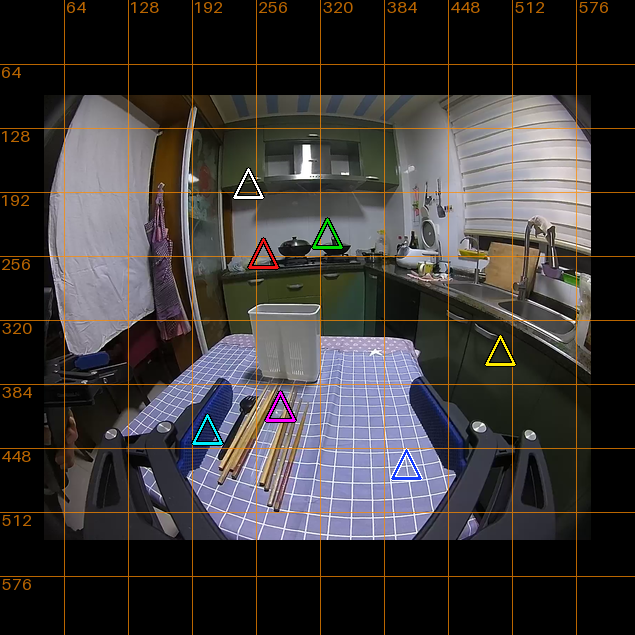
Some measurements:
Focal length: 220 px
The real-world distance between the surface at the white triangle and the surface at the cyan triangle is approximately 83.3 in.
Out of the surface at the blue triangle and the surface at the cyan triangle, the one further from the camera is the surface at the blue triangle.
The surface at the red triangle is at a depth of 81.1 in.
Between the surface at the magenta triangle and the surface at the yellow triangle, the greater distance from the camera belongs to the surface at the yellow triangle.
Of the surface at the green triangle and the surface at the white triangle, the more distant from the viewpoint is the surface at the green triangle.
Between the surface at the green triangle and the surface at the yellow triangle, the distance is 81.2 in.
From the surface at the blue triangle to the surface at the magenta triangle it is 9.9 in.
